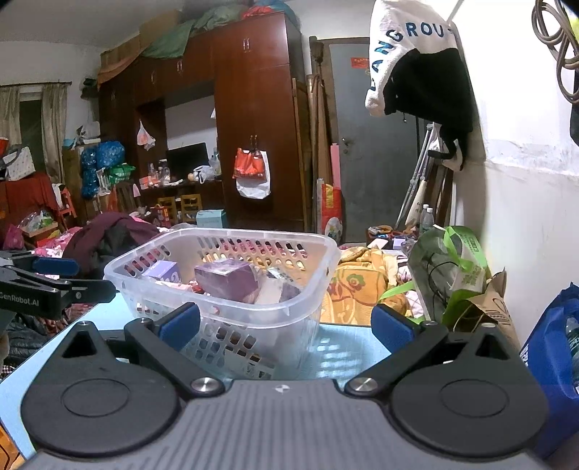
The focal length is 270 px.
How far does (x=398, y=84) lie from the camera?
0.874m

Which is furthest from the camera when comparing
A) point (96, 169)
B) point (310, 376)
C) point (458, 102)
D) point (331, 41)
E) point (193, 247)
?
point (96, 169)

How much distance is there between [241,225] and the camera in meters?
2.671

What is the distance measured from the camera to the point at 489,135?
740mm

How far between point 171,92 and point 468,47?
2.728 m

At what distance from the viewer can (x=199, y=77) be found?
2.257m

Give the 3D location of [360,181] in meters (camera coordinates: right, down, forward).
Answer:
(0.722, -0.569, 2.524)

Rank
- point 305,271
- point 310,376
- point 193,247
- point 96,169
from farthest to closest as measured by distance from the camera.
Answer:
point 96,169, point 193,247, point 305,271, point 310,376

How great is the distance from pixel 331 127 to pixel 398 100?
168.7 cm

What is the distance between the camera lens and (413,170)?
2362mm

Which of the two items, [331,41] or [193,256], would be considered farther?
[331,41]

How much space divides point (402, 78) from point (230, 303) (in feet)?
3.492

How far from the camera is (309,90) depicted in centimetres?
240.2

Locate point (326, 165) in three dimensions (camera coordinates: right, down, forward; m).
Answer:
(0.400, -0.738, 2.583)

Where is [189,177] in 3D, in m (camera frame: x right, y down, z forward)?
(-1.060, -0.684, 2.759)

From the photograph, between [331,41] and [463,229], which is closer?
[463,229]

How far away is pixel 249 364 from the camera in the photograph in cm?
27.0

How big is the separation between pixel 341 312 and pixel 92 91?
14.023 feet

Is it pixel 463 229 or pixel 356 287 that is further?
pixel 463 229

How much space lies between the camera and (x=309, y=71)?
7.972 ft

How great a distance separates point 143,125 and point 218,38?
1416 millimetres

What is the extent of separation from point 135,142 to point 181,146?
616 millimetres

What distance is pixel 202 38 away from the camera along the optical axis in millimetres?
2074
